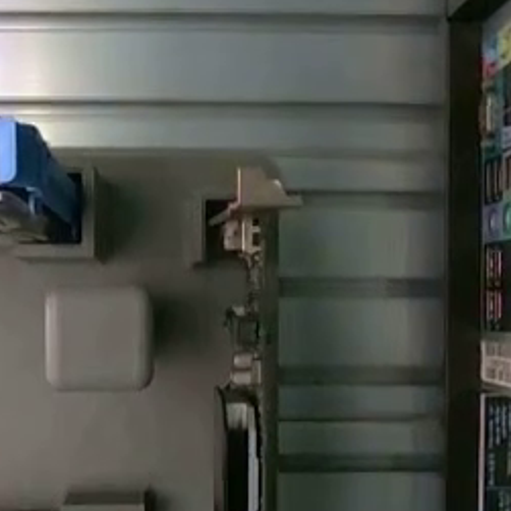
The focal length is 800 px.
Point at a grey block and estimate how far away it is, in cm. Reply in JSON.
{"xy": [96, 326], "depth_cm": 21.7}
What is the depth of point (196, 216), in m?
0.319
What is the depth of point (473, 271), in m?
0.346
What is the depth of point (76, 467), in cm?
35.9
